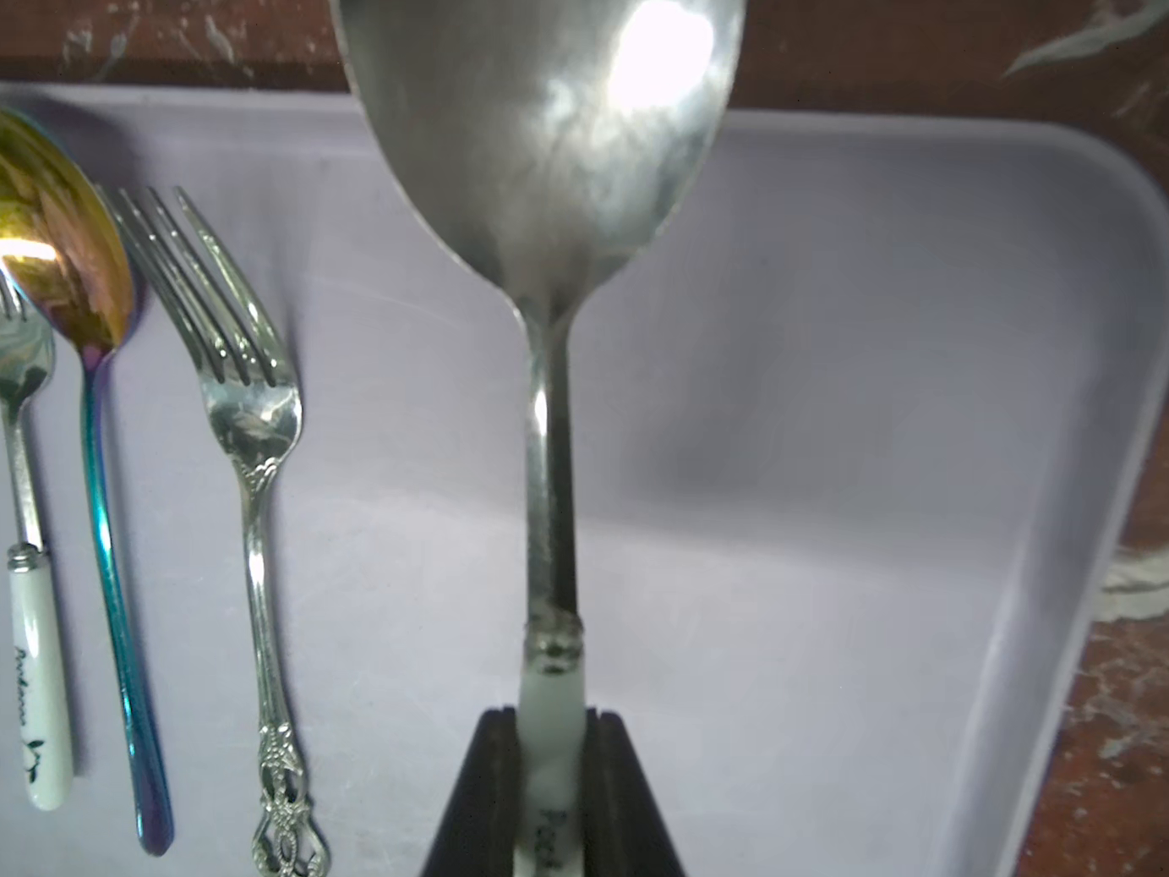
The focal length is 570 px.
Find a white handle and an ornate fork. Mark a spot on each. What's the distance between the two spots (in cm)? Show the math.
White handle: at (40, 680), depth ≈ 17.0 cm
Ornate fork: at (221, 320), depth ≈ 14.5 cm
Offset in the image plane ≈ 11.9 cm
Depth offset = 17.0 - 14.5 = 2.5 cm
Distance = √(offset in the image plane² + depth offset²) = √(11.9² + 2.5²) = 12.2 cm
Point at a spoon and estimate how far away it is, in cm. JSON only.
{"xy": [46, 228], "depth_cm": 12.8}
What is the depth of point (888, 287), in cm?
12.2
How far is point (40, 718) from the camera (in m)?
0.172
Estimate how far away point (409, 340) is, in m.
0.139
